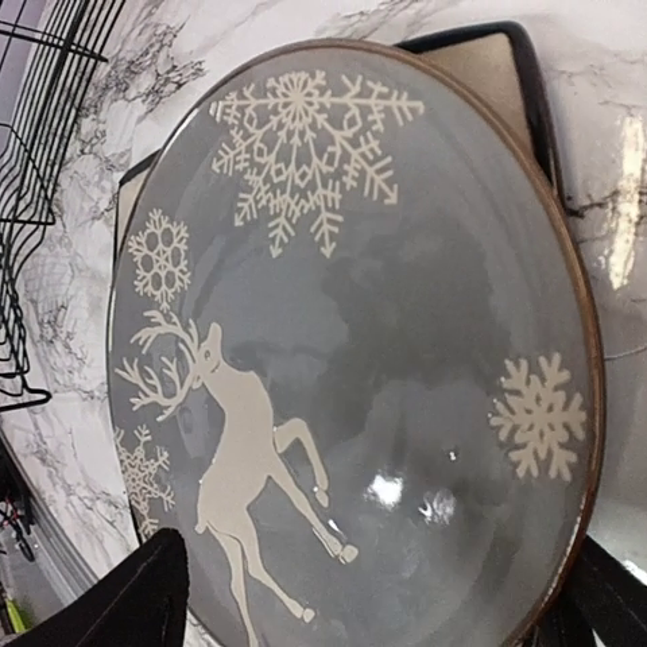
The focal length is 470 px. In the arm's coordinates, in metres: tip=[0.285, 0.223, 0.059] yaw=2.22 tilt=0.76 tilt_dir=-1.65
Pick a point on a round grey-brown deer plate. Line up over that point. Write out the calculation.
Round grey-brown deer plate: pixel (352, 325)
Where the gripper would land: (451, 488)
Error right in the picture ≈ -0.021 m
Error up in the picture ≈ 0.051 m
Picture right, in the arm's axes = (cos(yaw), sin(yaw)) = (cos(2.22), sin(2.22)) = (-0.605, 0.797)
Picture up, in the arm's axes = (-sin(yaw), cos(yaw)) = (-0.797, -0.605)
Move = error right * picture right + error up * picture up = -0.021 * (-0.605, 0.797) + 0.051 * (-0.797, -0.605) = (-0.028, -0.048) m
New position = tip + move = (0.285, 0.223) + (-0.028, -0.048) = (0.257, 0.175) m
Distance to move = sqrt((-0.028)^2 + (-0.048)^2) = 0.056 m
Lined up before the move (within 0.02 m)? 0.056 >= 0.02, so no
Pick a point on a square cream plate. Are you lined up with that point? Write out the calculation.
Square cream plate: pixel (492, 65)
Where the gripper would land: (451, 488)
Error right in the picture ≈ 0.025 m
Error up in the picture ≈ 0.119 m
Picture right, in the arm's axes = (cos(yaw), sin(yaw)) = (cos(2.22), sin(2.22)) = (-0.605, 0.797)
Picture up, in the arm's axes = (-sin(yaw), cos(yaw)) = (-0.797, -0.605)
Move = error right * picture right + error up * picture up = 0.025 * (-0.605, 0.797) + 0.119 * (-0.797, -0.605) = (-0.110, -0.052) m
New position = tip + move = (0.285, 0.223) + (-0.110, -0.052) = (0.175, 0.171) m
Distance to move = sqrt((-0.110)^2 + (-0.052)^2) = 0.122 m
Lined up (within 0.02 m)? 0.122 >= 0.02, so no
